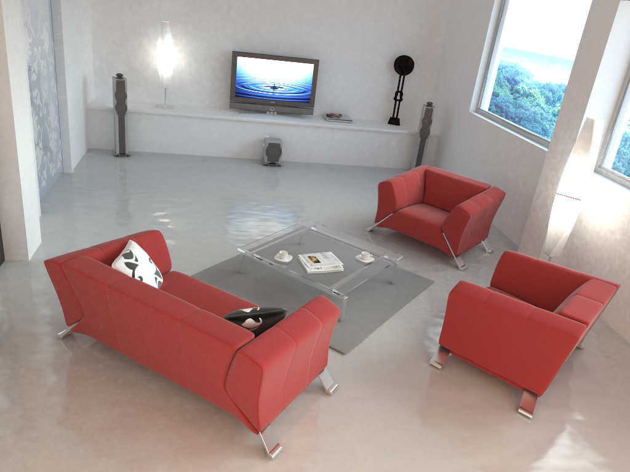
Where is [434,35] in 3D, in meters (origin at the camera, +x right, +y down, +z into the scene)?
(1.96, -3.30, 8.96)

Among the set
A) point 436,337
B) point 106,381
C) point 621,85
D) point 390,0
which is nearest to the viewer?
point 106,381

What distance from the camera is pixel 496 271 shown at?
471cm

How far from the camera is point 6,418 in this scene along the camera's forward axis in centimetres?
324

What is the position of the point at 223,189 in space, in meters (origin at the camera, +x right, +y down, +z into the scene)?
(-1.22, -0.62, 7.26)

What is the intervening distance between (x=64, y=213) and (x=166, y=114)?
8.98 ft

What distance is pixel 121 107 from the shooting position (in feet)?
25.4

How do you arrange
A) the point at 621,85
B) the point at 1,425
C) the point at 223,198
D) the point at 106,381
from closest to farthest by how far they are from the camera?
the point at 1,425, the point at 106,381, the point at 621,85, the point at 223,198

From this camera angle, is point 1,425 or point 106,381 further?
point 106,381

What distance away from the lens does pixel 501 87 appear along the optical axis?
291 inches

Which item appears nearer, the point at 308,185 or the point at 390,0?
the point at 308,185

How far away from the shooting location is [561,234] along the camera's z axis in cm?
526

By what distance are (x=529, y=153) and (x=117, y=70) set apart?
611cm

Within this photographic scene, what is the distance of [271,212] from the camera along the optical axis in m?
6.70

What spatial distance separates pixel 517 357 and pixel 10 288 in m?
4.02

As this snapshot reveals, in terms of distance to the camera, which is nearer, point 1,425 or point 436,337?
point 1,425

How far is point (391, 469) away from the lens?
10.6 ft

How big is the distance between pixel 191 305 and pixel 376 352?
168 centimetres

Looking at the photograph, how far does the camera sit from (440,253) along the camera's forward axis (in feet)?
20.3

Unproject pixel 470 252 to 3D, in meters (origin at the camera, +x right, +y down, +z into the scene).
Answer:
(1.80, 0.19, 6.31)

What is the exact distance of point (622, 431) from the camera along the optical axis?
149 inches

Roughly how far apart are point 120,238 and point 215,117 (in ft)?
15.2

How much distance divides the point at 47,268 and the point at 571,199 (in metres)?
4.46
